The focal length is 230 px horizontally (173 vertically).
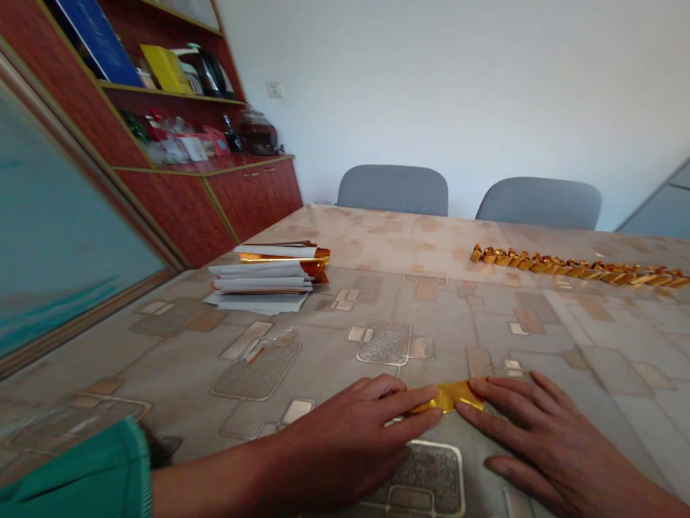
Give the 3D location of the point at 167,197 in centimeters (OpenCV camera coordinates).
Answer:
(-80.1, -38.8, 130.8)

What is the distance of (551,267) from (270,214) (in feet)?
5.247

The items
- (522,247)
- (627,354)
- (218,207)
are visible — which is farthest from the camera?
(218,207)

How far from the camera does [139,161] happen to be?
1.203 metres

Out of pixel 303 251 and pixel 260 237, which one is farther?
pixel 260 237

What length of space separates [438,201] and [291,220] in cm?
51.5

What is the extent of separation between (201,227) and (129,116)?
643mm

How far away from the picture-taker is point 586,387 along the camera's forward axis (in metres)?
0.212

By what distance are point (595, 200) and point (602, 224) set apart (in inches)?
44.59

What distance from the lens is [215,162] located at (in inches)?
59.88

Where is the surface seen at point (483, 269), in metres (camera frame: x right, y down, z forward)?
(0.301, 0.031, 0.439)

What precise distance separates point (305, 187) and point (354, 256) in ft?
5.270

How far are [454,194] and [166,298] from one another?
163.3 centimetres

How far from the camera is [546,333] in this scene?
0.283 m

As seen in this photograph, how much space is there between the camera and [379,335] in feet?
1.052

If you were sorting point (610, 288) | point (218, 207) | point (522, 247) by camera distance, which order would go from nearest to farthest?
point (610, 288) → point (522, 247) → point (218, 207)

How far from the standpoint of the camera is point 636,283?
344 mm

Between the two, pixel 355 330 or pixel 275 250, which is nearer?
pixel 355 330

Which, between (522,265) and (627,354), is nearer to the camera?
(627,354)

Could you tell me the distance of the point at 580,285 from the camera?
0.361 m

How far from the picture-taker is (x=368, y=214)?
2.392 ft

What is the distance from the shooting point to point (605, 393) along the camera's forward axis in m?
0.203

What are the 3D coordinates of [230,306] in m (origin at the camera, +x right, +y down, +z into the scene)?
(-0.167, 0.095, 0.405)
